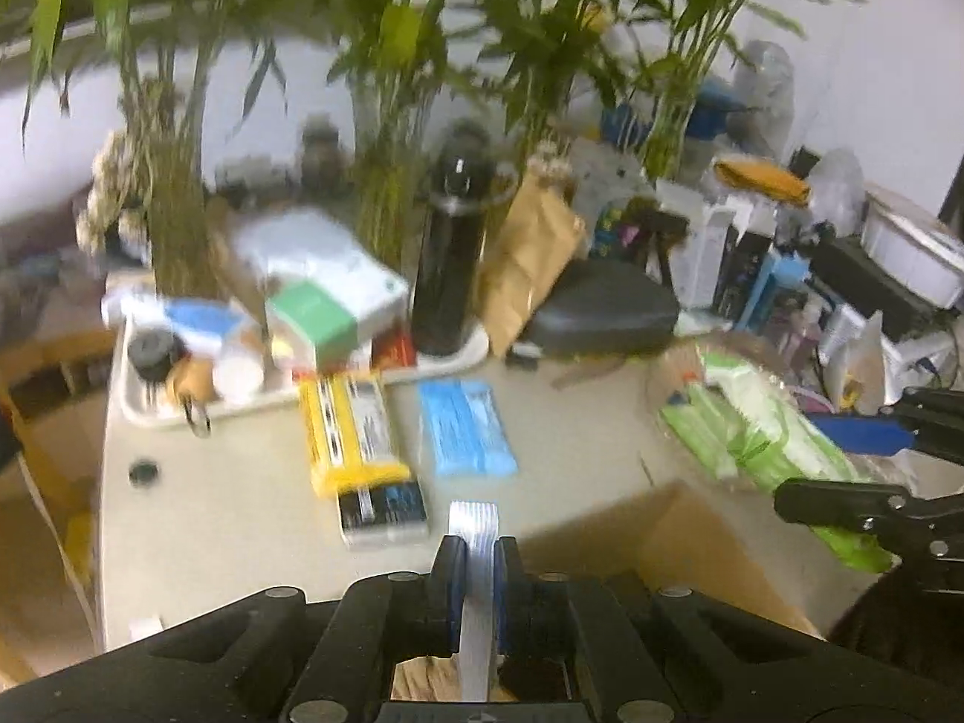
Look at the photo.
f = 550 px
Input: In comparison with the white tray at pixel (149, 413), is the yellow packet at pixel (351, 440) positioned left or right in the photo?
[a] left
[b] right
Output: b
Input: To end up at the blue packet at pixel (462, 426), should the white tray at pixel (149, 413) be nudged left or right?
[a] left
[b] right
Output: b
Input: Is the width of the yellow packet at pixel (351, 440) under 150 millimetres?
[a] No
[b] Yes
Output: b
Input: Can you confirm whether the blue packet at pixel (462, 426) is narrower than 100 millimetres?
[a] No
[b] Yes
Output: b
